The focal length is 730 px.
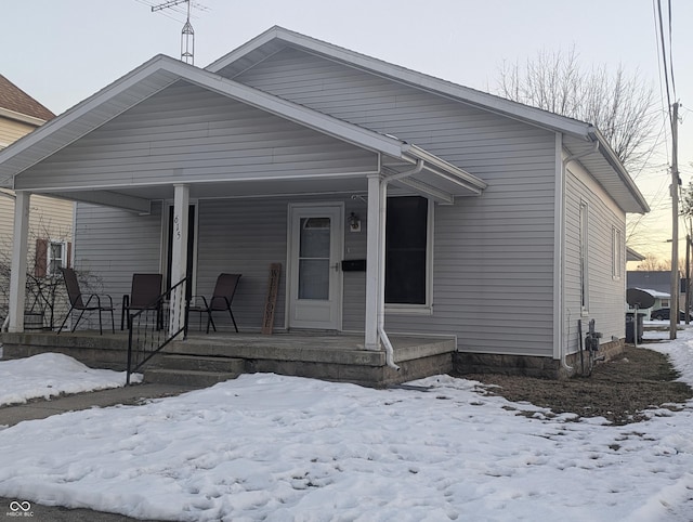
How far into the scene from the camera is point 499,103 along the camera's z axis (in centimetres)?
948

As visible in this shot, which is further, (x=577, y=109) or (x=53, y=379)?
(x=577, y=109)

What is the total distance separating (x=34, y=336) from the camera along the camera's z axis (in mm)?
9844

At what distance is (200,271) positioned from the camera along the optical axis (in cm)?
1155

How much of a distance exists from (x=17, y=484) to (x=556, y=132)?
7473 mm

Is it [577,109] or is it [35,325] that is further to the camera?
[577,109]

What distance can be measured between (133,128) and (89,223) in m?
4.04

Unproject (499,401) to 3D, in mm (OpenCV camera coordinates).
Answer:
(1538, 1408, 7363)

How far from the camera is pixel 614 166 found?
1112 centimetres

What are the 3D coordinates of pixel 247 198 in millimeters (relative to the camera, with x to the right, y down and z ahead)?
(-1520, -955, 11250)

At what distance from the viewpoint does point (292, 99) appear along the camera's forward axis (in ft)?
37.0

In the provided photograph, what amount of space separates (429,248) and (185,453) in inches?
227

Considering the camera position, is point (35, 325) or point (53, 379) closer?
point (53, 379)

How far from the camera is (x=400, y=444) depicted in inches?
209

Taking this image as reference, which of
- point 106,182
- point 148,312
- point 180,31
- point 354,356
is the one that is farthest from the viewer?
point 180,31

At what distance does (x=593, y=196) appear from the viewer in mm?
12133

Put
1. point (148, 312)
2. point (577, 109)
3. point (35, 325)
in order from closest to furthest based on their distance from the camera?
point (148, 312) < point (35, 325) < point (577, 109)

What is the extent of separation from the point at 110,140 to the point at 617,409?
680 cm

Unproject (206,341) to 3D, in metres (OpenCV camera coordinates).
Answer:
(-1.68, 0.97, 8.81)

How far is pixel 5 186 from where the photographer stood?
399 inches

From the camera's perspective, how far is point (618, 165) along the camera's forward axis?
11.2 metres

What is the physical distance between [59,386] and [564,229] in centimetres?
636

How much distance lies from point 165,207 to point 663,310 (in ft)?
142
